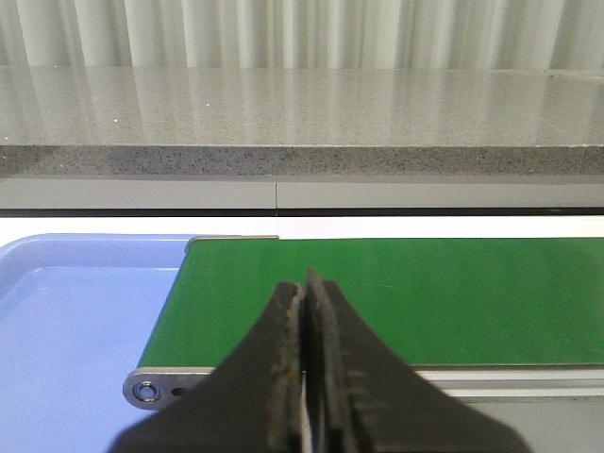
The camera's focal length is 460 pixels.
farther object (the spot at x=336, y=327 | the spot at x=57, y=172) ... the spot at x=57, y=172
farther object (the spot at x=141, y=186 | the spot at x=97, y=21) ... the spot at x=97, y=21
lens-to-spot at x=71, y=131 distance ... 0.60 m
depth to the spot at x=365, y=131 ... 0.61 m
depth at the spot at x=406, y=160 ... 0.57 m
